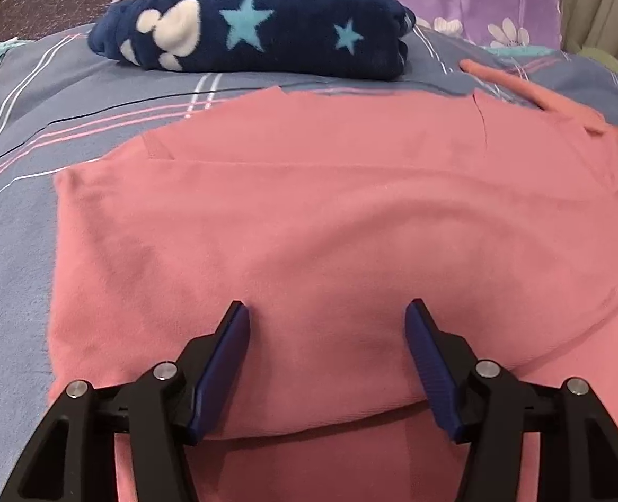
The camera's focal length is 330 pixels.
the spot at (x=568, y=42) depth estimate: 81 centimetres
the pink shirt at (x=333, y=207) depth from viewpoint: 16 centimetres
real distance the pink shirt at (x=333, y=207) to the folded navy blanket at (x=253, y=27): 19 centimetres
